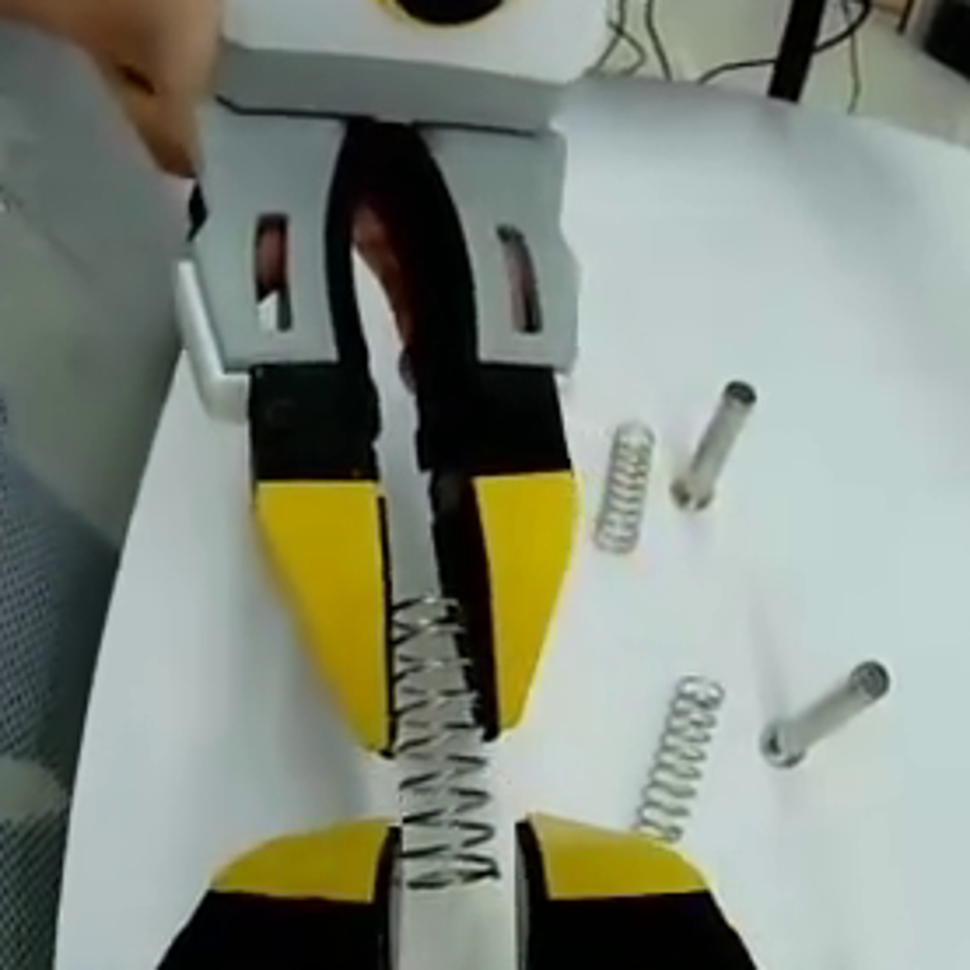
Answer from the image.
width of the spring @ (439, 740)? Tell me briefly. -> That'd be about 1.5 cm.
